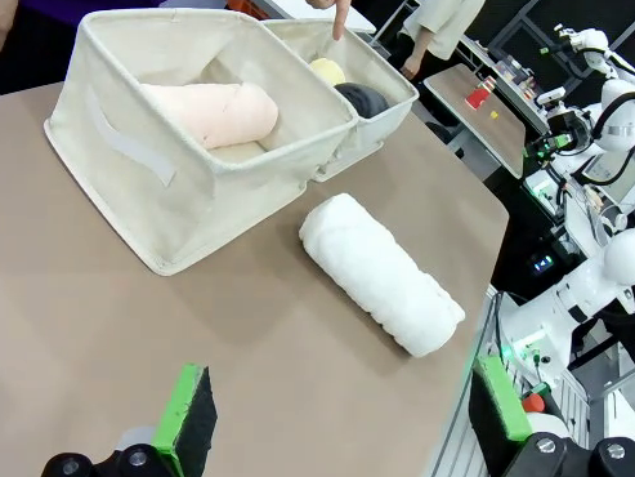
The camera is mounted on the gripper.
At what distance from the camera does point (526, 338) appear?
950 millimeters
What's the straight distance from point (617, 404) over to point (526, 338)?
458 millimeters
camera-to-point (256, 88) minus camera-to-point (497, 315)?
-443 millimeters
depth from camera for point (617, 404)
1060 millimeters
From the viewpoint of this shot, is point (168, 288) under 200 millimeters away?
no
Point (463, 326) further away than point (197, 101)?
yes
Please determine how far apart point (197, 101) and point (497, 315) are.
831 millimeters
